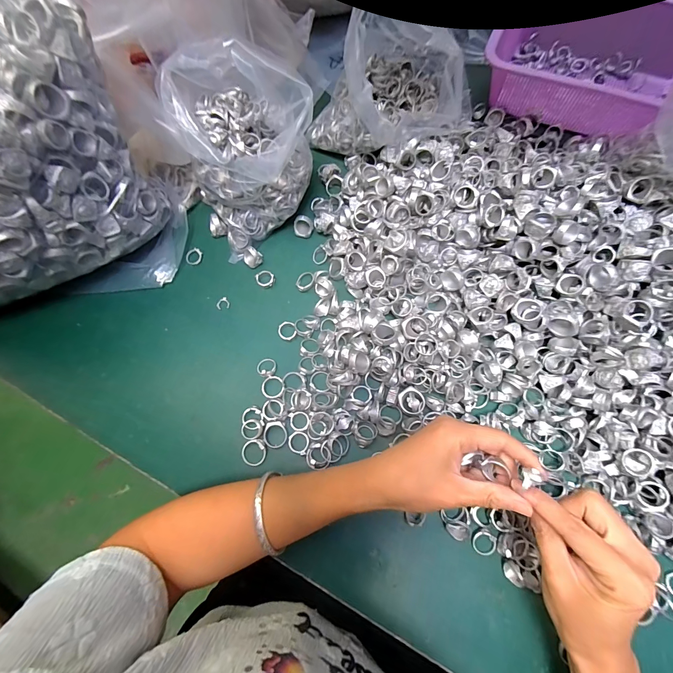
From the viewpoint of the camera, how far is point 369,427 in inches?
13.83

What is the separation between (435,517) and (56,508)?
1206mm

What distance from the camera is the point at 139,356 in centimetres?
38.9

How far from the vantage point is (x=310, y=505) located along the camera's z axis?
25.9 cm

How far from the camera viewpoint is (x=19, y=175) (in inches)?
10.42

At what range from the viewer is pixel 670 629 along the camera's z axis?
11.00 inches

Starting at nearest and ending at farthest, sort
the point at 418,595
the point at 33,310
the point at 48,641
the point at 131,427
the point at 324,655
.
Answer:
the point at 48,641, the point at 324,655, the point at 418,595, the point at 131,427, the point at 33,310

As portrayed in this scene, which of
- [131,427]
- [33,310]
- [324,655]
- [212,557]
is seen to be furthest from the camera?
[33,310]

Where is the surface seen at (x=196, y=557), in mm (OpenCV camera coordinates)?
(-110, 174, 264)

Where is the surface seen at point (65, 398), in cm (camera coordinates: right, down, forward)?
(-29.6, 6.8, 36.6)

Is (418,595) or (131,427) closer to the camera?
(418,595)

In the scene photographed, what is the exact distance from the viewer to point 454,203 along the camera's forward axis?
15.18 inches

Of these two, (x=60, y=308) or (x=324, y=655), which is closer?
(x=324, y=655)

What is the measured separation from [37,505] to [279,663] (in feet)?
4.017

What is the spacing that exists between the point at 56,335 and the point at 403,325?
40.1cm

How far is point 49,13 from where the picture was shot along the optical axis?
0.899 ft

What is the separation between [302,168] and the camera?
0.388 meters

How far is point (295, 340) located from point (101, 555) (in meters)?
0.247

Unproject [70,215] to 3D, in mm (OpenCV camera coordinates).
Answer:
(-252, -114, 317)

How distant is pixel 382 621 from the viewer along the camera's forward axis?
29.4 centimetres

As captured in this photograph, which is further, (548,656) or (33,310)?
(33,310)

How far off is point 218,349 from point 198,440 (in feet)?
0.337

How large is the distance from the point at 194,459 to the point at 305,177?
35.0cm
